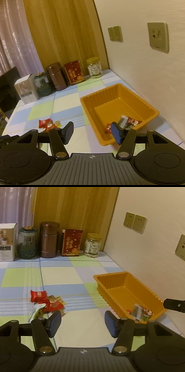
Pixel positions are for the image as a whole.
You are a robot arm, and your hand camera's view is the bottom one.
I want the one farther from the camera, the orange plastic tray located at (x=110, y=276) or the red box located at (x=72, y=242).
The red box.

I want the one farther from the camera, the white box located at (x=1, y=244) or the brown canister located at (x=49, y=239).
The brown canister.

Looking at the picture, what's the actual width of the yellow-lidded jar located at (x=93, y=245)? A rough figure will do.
Around 9 cm.

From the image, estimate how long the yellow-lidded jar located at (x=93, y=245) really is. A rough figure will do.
Around 15 cm.

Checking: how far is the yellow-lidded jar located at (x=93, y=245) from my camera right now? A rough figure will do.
Around 75 cm.

